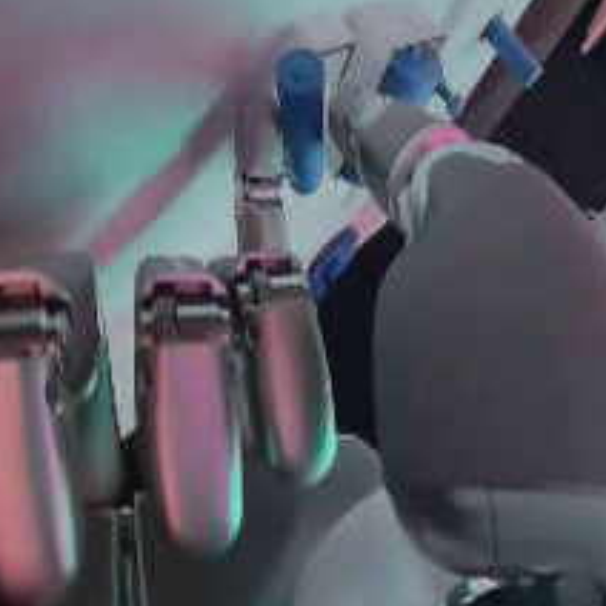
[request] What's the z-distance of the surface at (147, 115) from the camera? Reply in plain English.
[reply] I'd say 9.7 centimeters.
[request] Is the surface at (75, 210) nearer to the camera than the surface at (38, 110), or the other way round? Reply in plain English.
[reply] It's the surface at (38, 110).
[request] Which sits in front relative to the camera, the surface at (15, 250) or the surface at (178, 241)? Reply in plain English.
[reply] The surface at (15, 250), I think.
